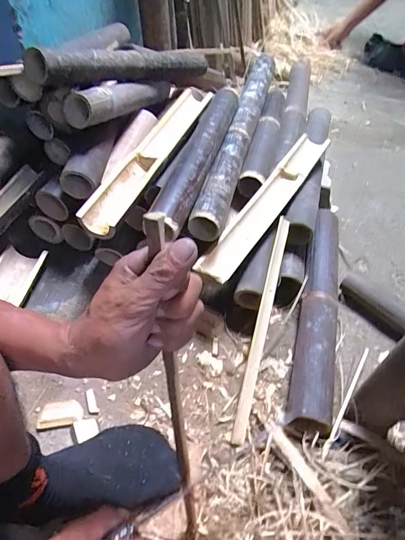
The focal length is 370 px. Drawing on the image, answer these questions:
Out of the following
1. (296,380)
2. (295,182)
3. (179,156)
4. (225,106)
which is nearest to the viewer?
(296,380)

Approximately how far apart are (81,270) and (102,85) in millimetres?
370

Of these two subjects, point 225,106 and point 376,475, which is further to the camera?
point 225,106

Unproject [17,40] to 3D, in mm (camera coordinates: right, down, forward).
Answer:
(-382, -475, 757)

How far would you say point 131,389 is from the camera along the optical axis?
2.003 ft

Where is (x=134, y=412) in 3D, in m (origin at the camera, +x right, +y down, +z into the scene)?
(-0.109, 0.229, 0.590)

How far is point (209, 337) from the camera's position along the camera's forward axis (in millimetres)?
681

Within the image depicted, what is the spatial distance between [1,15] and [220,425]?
2.923 ft

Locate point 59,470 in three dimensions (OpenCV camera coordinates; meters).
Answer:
(-0.172, 0.242, 0.441)

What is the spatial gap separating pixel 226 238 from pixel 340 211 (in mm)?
390

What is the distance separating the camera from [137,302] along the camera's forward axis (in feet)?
0.890

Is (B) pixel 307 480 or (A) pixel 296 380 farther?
(A) pixel 296 380

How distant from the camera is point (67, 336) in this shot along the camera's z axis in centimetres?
28.7

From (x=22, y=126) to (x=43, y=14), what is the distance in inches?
10.03

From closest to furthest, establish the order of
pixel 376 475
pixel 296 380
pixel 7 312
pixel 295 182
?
pixel 7 312
pixel 376 475
pixel 296 380
pixel 295 182

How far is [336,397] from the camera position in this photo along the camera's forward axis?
23.93 inches

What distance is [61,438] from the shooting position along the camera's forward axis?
1.838 ft

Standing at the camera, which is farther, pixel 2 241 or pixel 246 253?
pixel 2 241

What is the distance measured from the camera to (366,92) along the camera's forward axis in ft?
4.129

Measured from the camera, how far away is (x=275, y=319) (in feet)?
2.324

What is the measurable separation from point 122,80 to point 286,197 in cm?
41.4

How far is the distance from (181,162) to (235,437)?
1.507 ft

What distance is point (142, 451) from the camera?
1.584ft
